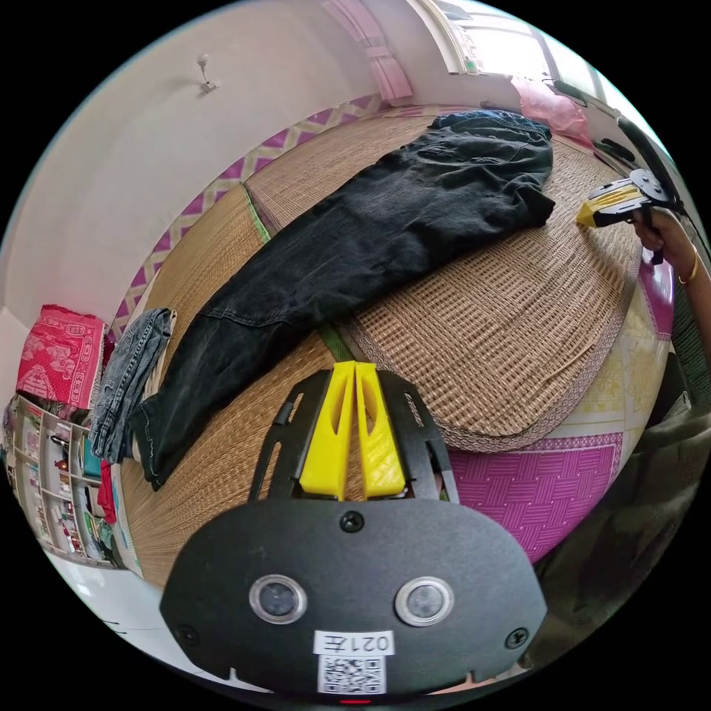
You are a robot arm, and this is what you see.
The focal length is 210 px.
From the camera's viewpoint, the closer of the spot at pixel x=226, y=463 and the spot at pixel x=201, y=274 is the spot at pixel x=226, y=463.
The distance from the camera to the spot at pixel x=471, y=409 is 0.15 m.
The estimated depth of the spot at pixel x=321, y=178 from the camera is 0.46 m.
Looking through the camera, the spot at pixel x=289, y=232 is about 0.33 m away.
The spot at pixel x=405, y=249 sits 0.22 m from the camera.
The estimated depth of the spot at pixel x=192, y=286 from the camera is 0.49 m.
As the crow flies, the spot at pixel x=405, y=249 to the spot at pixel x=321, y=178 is 0.50 m.
